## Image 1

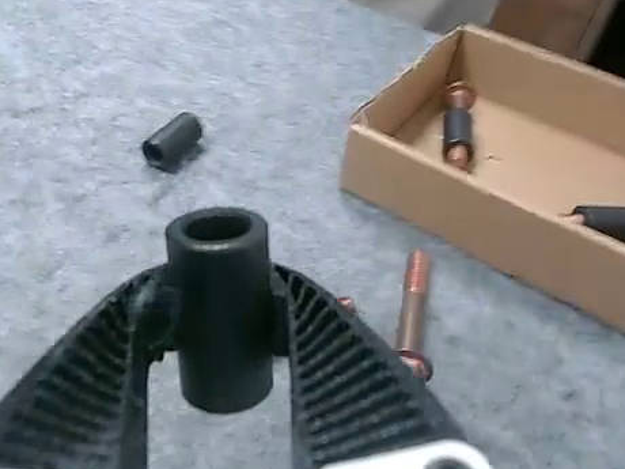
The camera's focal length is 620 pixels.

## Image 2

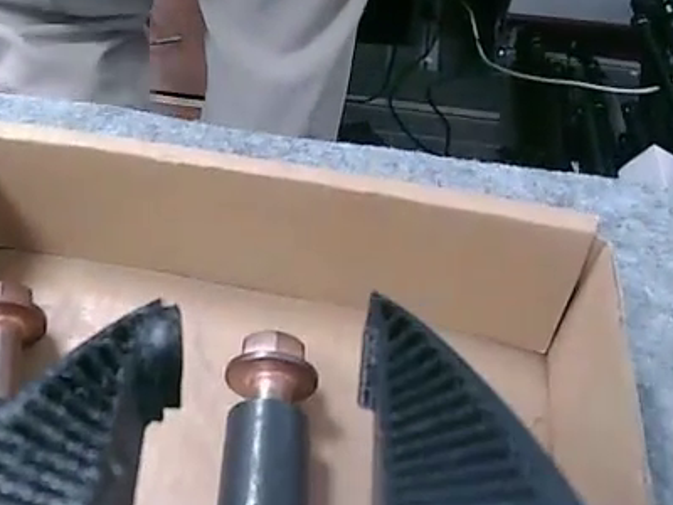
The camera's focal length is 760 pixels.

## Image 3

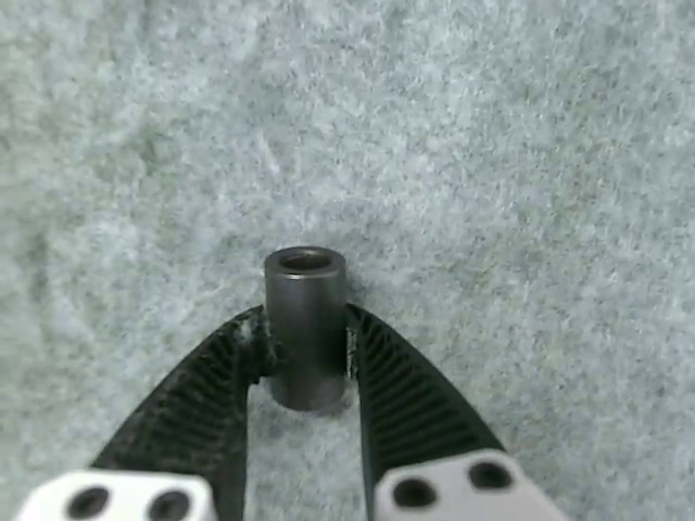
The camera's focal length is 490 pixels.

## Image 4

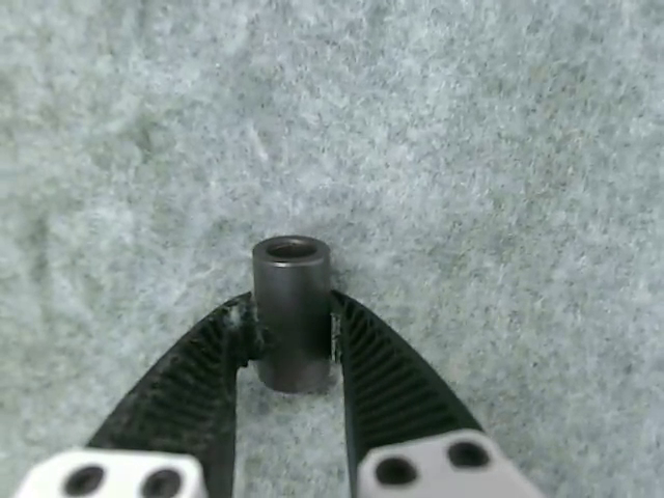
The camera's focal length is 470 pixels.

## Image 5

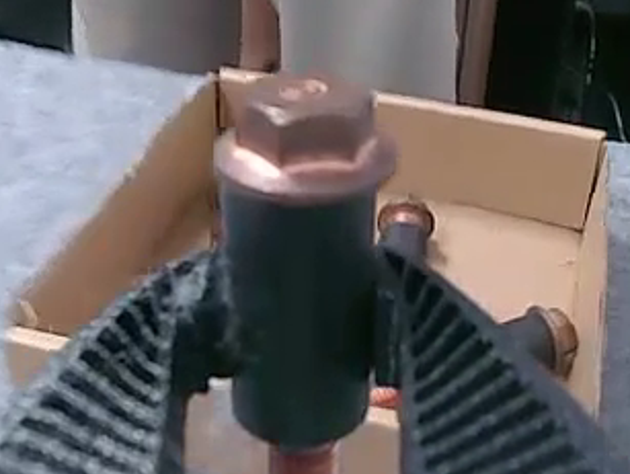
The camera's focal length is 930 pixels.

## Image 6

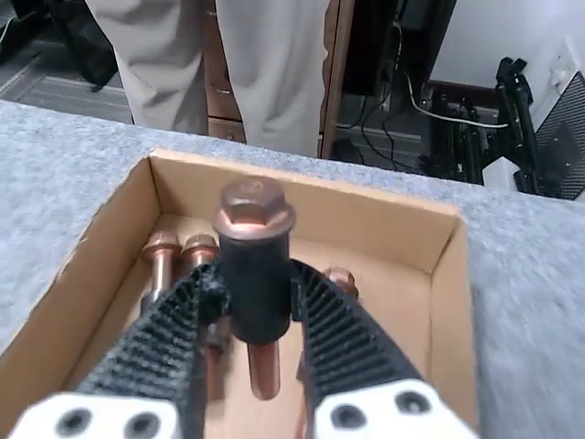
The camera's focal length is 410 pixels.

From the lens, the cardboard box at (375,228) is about 196 millimetres away.
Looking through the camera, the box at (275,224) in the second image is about 179 millimetres away.
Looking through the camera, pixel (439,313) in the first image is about 274 millimetres away.
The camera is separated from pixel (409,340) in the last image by 184 millimetres.
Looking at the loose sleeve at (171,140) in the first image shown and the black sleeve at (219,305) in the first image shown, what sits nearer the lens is the black sleeve.
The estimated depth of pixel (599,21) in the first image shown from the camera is 1068 millimetres.
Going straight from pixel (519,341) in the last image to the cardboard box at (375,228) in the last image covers 81 millimetres.
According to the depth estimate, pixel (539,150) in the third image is 134 millimetres from the camera.
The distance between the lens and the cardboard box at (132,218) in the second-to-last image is 310 millimetres.
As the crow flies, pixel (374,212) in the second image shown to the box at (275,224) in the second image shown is 24 millimetres.
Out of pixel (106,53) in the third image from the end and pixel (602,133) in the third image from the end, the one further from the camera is pixel (602,133) in the third image from the end.
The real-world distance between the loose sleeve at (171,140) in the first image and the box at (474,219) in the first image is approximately 152 millimetres.
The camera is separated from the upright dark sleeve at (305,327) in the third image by 109 millimetres.
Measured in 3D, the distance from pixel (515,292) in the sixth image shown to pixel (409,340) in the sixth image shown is 62 millimetres.
